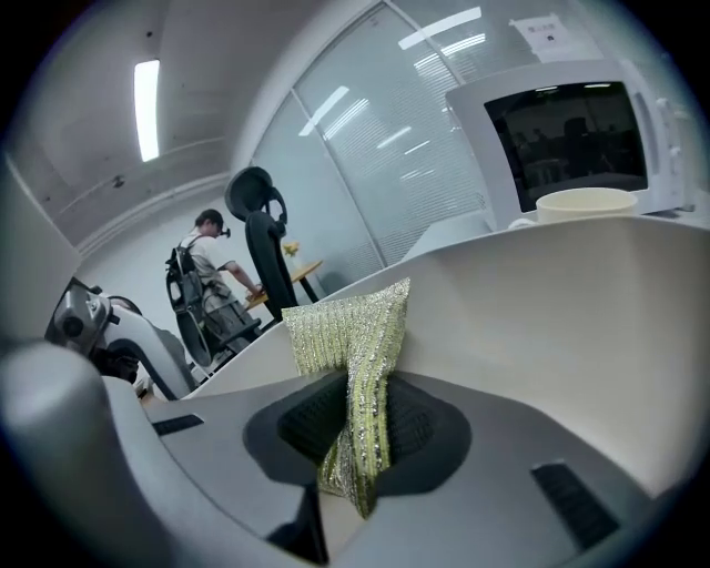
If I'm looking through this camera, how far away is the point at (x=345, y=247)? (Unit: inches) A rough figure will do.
About 65in.

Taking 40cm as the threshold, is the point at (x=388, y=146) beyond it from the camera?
Yes.

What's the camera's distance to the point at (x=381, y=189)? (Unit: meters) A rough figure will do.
About 1.15m.

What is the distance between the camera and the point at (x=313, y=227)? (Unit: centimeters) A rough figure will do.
About 173cm.

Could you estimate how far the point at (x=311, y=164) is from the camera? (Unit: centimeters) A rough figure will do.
About 132cm.

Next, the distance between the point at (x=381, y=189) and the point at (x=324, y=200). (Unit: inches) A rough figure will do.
About 23in.

